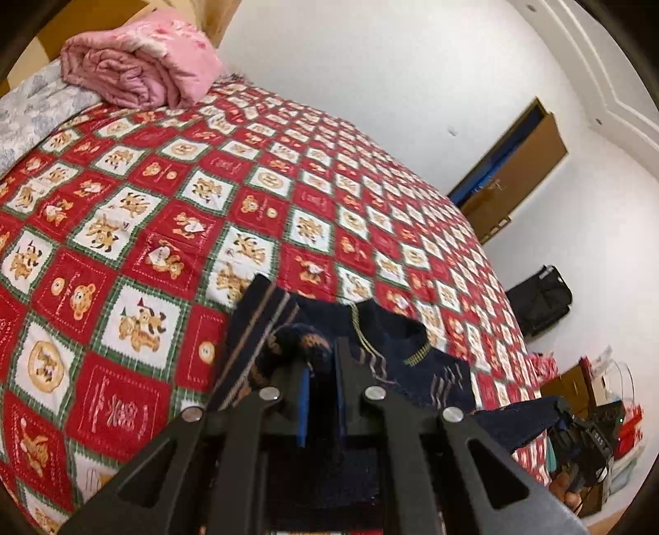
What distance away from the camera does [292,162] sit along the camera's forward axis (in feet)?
1.893

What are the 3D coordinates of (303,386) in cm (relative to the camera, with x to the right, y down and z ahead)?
(-0.7, 3.7, 8.4)

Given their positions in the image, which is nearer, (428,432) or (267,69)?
(428,432)

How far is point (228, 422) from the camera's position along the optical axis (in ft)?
0.214

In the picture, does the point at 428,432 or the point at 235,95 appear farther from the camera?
the point at 235,95

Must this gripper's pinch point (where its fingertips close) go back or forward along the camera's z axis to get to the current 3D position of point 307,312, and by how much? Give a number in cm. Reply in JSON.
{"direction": "forward", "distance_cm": 17.5}

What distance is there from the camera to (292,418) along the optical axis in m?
0.070

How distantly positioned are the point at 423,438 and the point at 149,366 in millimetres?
233

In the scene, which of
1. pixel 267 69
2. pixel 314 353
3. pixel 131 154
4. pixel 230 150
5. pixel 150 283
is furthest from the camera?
pixel 267 69

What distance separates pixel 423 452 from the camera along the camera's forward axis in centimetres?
5.2

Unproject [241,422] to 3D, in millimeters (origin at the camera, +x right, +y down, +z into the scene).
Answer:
(-24, 42, 64)

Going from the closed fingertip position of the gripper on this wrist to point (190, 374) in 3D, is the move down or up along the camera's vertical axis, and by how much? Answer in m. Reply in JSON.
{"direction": "down", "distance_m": 0.055}

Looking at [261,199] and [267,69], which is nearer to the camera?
[261,199]

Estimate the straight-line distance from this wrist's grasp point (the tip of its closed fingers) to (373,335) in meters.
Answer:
0.230

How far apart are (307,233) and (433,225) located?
0.628 m

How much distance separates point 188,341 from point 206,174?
303 millimetres

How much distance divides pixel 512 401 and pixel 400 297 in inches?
18.61

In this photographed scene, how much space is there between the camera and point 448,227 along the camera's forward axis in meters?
0.964

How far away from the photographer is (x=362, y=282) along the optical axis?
0.447 m

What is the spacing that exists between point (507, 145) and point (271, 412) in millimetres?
2839

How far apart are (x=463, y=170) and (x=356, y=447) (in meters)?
2.751

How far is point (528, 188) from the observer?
1937mm

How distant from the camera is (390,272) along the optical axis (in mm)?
503

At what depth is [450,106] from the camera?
5.246 feet

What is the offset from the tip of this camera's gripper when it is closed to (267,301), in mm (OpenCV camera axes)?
(-58, -14, 133)

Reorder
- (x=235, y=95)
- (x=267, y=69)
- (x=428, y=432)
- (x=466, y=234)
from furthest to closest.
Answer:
(x=267, y=69)
(x=466, y=234)
(x=235, y=95)
(x=428, y=432)

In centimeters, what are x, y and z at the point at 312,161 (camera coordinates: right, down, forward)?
(-2.5, -32.9, 64.0)
